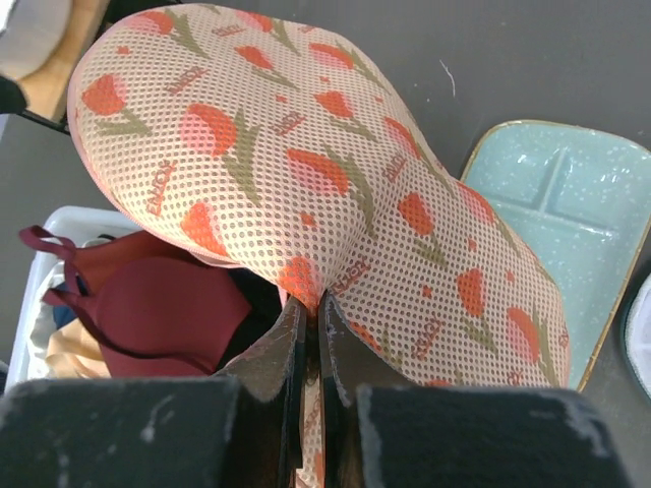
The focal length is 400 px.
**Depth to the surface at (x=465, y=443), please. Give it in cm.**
From where the picture was taken, the surface at (x=465, y=443) is about 3.2 centimetres away.

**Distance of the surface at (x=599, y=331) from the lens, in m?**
From the viewpoint of this photo, the surface at (x=599, y=331) is 0.288 metres away.

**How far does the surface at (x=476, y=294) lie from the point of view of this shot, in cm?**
The camera sees the surface at (x=476, y=294) at a depth of 18.1 centimetres.

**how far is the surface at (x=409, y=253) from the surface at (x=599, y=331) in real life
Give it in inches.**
The real-world distance between the surface at (x=599, y=331) and the surface at (x=409, y=253) is approximately 8.3 inches.

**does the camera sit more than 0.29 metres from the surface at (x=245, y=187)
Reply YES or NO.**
NO

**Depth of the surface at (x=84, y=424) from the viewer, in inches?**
The distance between the lens and the surface at (x=84, y=424) is 1.2 inches.

